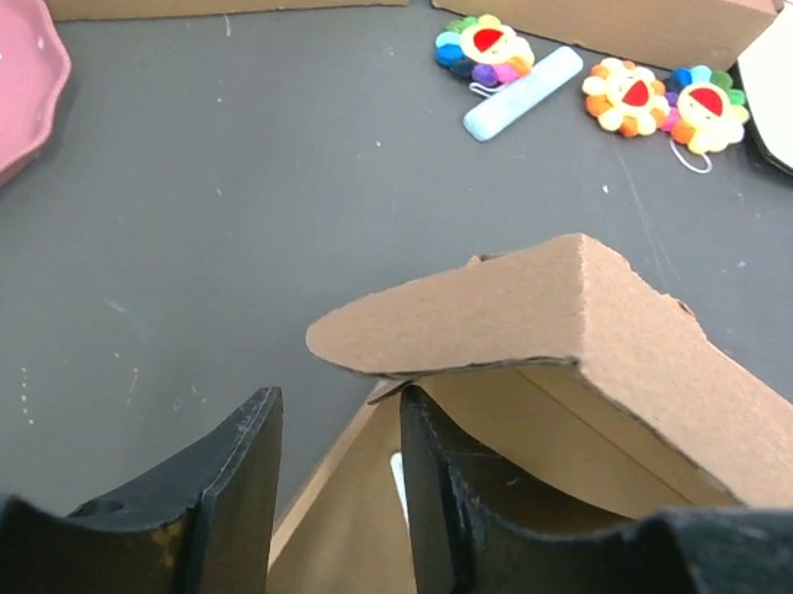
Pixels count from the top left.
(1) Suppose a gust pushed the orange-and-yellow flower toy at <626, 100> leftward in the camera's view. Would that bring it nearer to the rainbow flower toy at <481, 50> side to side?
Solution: yes
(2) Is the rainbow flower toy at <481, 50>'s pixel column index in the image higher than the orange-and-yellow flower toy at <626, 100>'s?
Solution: no
